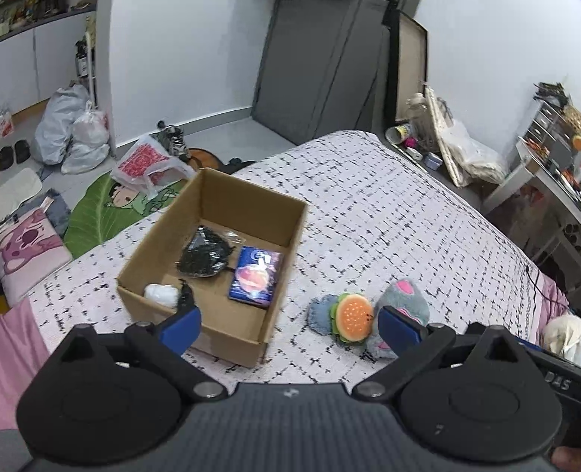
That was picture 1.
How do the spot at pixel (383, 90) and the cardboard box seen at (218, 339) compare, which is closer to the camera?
cardboard box seen at (218, 339)

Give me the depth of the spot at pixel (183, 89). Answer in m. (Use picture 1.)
1.163

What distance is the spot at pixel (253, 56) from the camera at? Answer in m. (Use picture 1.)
1.325

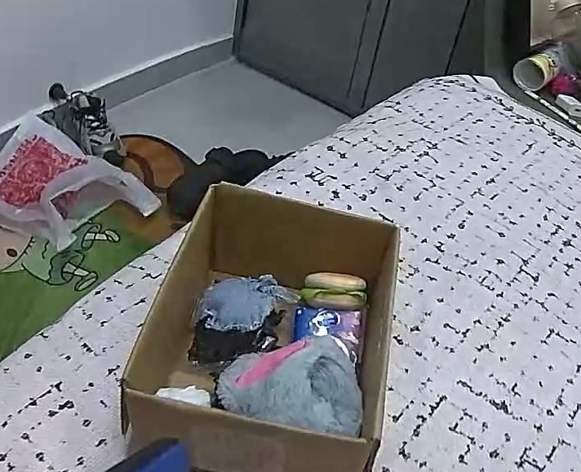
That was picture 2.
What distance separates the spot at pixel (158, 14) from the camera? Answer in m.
1.528

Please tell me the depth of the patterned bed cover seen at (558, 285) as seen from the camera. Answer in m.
0.546

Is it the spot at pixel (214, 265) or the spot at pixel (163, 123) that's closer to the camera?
spot at pixel (214, 265)

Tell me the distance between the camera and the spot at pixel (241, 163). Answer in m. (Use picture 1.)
1.167

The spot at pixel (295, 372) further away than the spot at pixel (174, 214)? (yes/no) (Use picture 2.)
no

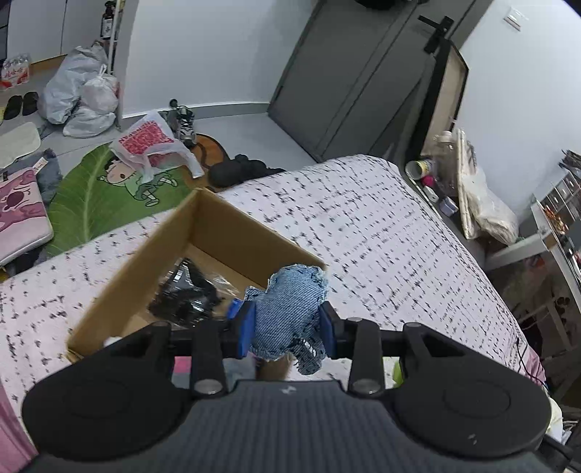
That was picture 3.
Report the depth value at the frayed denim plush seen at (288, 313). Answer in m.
0.138

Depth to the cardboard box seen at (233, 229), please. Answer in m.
0.268

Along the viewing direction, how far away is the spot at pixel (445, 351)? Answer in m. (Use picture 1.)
0.076

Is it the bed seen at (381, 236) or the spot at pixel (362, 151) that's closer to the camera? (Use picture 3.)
bed seen at (381, 236)

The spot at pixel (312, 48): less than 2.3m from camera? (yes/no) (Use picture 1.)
yes

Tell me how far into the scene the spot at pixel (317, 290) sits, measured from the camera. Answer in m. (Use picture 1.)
0.371

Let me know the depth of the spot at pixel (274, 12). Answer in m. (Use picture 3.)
0.937

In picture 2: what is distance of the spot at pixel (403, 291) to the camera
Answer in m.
0.532

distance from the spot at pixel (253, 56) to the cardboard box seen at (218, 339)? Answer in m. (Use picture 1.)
1.566

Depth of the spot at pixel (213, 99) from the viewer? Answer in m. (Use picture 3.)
1.210

